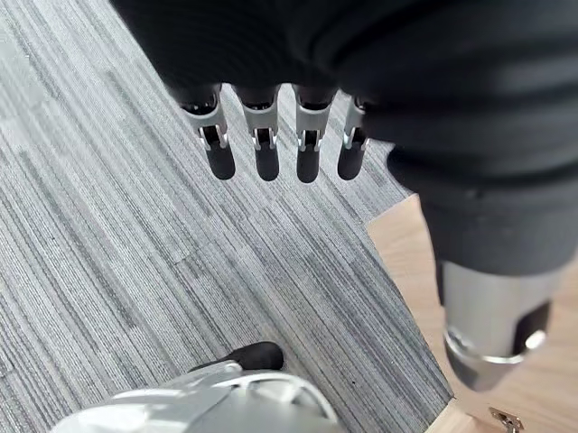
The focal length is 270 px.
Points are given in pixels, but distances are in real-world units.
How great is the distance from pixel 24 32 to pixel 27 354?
737 millimetres

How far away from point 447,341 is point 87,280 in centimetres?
64.7

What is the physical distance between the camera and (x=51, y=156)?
0.587m

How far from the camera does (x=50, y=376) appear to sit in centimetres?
48.5

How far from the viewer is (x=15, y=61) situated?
0.624m

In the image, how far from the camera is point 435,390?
0.611 m

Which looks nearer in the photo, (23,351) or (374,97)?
(374,97)

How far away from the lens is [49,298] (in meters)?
0.516

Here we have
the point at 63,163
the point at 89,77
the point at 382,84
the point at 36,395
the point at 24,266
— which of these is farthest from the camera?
the point at 89,77

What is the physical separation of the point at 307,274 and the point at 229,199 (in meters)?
0.251

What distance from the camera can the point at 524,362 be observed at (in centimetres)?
37.7

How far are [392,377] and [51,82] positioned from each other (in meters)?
1.019

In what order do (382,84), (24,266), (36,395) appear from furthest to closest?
(24,266)
(36,395)
(382,84)

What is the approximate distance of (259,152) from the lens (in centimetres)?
17.2

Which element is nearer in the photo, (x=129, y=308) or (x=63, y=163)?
(x=129, y=308)

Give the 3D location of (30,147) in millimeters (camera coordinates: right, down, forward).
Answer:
(-569, -163, 582)

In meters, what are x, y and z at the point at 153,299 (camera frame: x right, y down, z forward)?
(-0.290, 0.151, 0.553)

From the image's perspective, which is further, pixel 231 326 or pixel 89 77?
pixel 89 77

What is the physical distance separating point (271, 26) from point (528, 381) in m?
0.532

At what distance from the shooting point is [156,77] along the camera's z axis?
68.8 cm

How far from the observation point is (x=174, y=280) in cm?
57.1

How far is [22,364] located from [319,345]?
1.797 ft

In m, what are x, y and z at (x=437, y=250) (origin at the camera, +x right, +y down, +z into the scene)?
(0.031, 0.006, 0.062)
